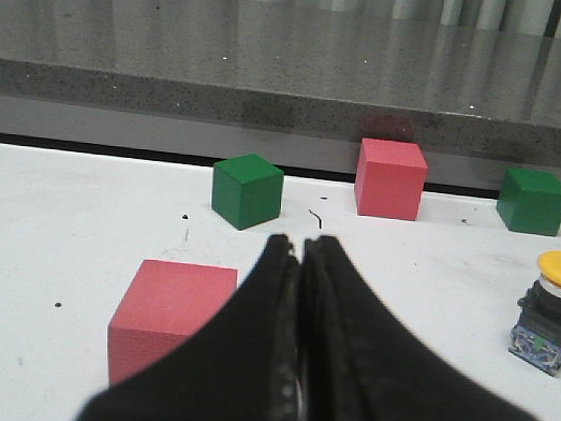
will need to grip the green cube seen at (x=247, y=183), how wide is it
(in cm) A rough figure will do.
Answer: 6 centimetres
